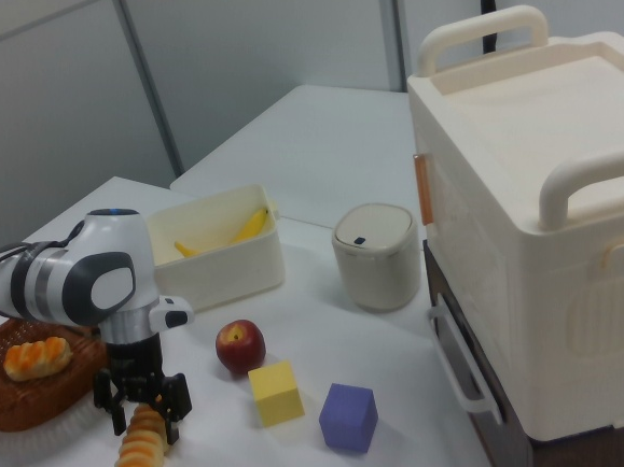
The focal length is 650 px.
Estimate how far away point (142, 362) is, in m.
0.906
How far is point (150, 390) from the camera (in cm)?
92.9
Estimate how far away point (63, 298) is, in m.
0.776
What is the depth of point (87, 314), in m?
0.794
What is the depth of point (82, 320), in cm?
79.7
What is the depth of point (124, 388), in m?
0.935
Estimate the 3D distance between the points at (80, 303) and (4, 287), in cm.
11.1
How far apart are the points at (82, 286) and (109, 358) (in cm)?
17.5
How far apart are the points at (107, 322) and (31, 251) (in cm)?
13.8
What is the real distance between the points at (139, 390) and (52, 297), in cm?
22.0
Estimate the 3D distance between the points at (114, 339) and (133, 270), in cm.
10.1
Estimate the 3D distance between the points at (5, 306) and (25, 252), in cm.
7.1
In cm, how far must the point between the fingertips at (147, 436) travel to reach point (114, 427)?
5.1
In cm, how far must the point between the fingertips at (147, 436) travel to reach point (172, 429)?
5.7
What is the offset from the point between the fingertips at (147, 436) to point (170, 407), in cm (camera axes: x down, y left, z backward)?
-5.0, -3.9, 2.2
